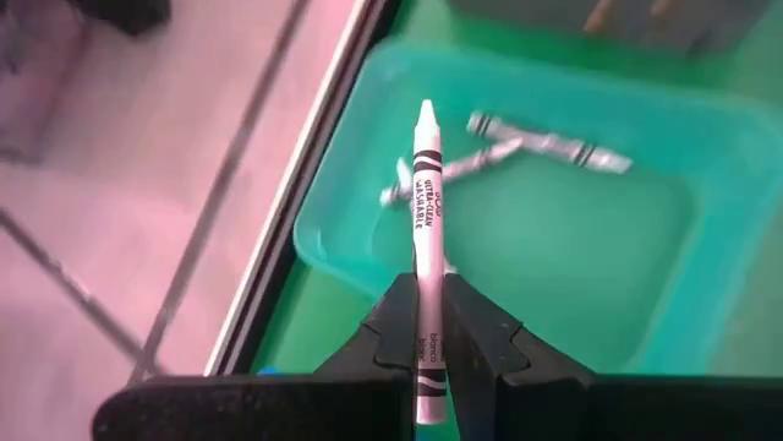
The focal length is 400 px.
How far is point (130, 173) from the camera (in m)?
1.835
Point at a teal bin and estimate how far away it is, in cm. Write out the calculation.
Pixel: (607, 255)
Opposite edges: (337, 127), (749, 260)
Size in pixels = sqrt((749 - 337)^2 + (260 - 127)^2) = 433 px
True size ≈ 21.4 cm
Distance = focal length * true size / size in pixels = 400 * 21.4 / 433 = 19.8 cm
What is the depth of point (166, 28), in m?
1.926
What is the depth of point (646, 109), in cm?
17.3
